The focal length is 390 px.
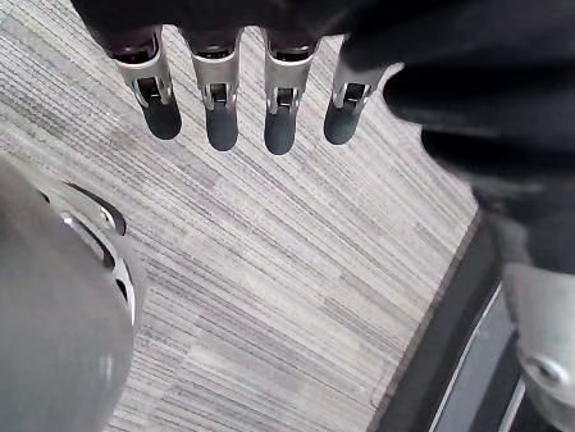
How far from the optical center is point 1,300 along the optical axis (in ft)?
0.389

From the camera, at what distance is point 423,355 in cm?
83.2

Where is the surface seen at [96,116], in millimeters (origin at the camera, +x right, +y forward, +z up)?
(-259, 525, 135)

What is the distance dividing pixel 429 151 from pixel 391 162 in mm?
734

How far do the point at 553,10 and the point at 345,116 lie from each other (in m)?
0.101

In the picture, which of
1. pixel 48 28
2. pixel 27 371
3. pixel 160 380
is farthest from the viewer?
pixel 160 380

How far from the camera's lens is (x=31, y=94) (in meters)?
0.489

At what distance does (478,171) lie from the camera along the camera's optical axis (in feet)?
0.247

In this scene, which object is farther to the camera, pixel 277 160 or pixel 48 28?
pixel 277 160

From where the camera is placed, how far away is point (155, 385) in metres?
0.590

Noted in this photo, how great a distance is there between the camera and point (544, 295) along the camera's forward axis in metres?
0.088

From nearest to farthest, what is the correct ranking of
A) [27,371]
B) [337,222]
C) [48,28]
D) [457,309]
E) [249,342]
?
[27,371]
[48,28]
[249,342]
[337,222]
[457,309]

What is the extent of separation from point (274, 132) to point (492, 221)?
10.6 centimetres

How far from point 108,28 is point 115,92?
0.508 m

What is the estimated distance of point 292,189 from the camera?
688mm

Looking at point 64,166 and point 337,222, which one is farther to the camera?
point 337,222

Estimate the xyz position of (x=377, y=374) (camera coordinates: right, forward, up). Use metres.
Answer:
(0.189, 0.817, -0.335)

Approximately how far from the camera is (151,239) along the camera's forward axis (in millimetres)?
573

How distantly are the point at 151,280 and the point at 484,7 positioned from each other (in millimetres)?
585

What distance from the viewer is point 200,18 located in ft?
0.264

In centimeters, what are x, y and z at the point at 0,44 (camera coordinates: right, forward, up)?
(-35.1, 47.1, 21.0)

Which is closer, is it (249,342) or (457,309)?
(249,342)

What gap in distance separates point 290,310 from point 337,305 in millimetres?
106
